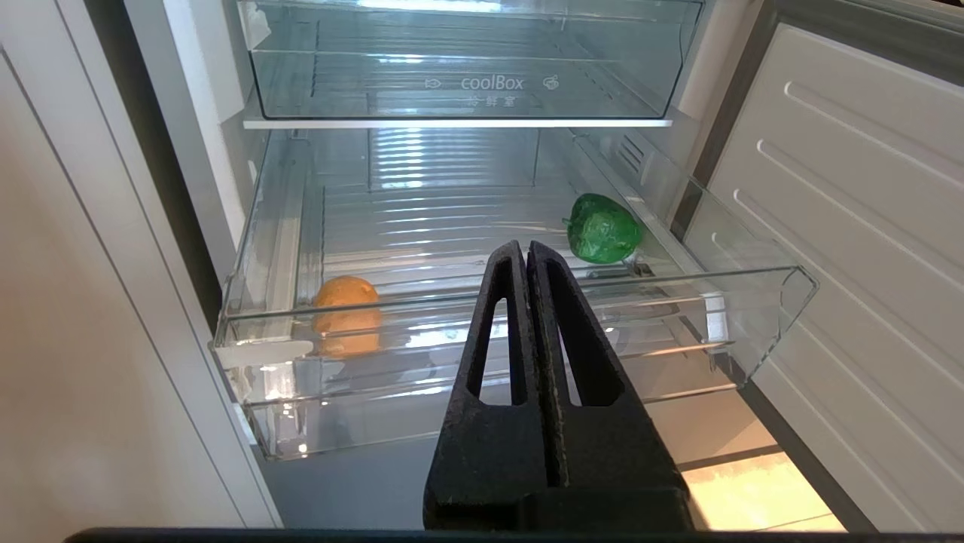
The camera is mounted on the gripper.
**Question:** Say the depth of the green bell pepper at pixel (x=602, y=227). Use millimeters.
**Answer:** 554 millimeters

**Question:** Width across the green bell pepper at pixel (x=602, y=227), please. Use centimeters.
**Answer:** 8.8 centimeters

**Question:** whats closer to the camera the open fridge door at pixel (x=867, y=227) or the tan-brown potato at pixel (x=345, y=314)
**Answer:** the tan-brown potato

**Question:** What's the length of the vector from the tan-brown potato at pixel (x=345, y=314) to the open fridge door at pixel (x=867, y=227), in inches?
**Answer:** 15.3 inches

